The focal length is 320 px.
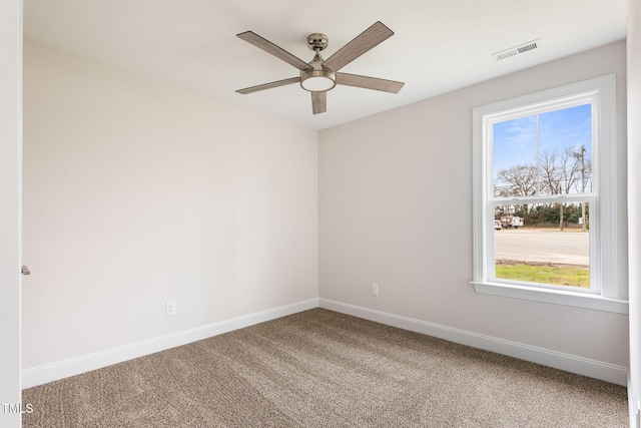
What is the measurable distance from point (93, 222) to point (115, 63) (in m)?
1.31

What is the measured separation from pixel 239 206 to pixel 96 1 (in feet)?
6.90

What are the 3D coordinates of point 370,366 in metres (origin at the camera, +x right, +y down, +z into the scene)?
(0.40, 1.24, 2.61)

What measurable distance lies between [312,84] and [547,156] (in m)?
2.07

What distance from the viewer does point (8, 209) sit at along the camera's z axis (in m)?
0.73

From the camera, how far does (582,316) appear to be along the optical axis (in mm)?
2422

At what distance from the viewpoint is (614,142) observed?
2.28 meters

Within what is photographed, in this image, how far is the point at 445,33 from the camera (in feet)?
7.28

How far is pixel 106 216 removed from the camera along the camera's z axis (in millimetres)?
2627

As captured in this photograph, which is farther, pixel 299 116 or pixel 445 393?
pixel 299 116

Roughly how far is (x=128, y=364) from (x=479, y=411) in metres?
2.64

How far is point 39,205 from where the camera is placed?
7.62 feet

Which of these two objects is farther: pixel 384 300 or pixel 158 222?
pixel 384 300

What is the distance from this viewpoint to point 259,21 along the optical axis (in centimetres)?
209

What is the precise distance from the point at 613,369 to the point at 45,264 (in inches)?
165

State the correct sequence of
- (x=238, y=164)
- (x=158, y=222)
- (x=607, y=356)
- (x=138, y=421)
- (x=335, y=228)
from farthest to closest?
(x=335, y=228) > (x=238, y=164) > (x=158, y=222) > (x=607, y=356) > (x=138, y=421)

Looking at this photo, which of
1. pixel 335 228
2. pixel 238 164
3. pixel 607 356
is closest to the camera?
pixel 607 356

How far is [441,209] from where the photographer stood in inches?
127

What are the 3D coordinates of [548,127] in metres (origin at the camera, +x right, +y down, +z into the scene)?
(1.94, -0.73, 2.71)

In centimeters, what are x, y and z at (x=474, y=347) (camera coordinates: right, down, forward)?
(143, 124, 296)

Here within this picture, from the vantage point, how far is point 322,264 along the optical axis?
4414mm

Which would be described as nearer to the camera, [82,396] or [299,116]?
[82,396]

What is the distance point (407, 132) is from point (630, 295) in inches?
89.8
